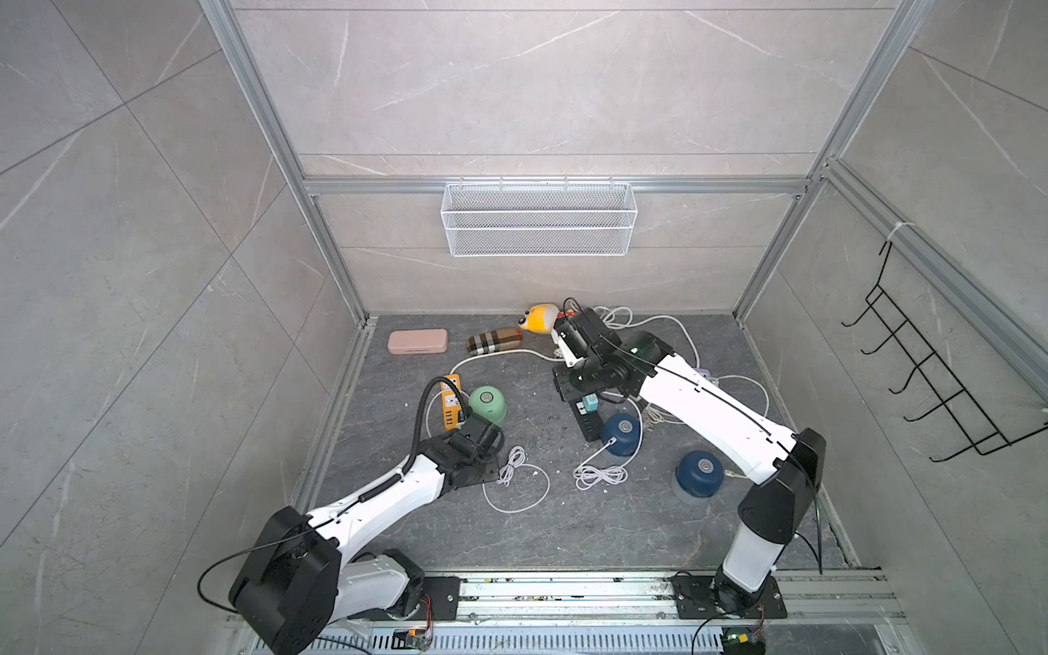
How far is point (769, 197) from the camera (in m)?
0.980
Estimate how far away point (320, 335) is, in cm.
103.6
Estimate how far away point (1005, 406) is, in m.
0.583
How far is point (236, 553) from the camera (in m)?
0.401
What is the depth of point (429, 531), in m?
0.835
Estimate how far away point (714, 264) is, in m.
1.127
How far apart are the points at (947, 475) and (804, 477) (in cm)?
46.4
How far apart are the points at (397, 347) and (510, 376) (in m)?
0.334
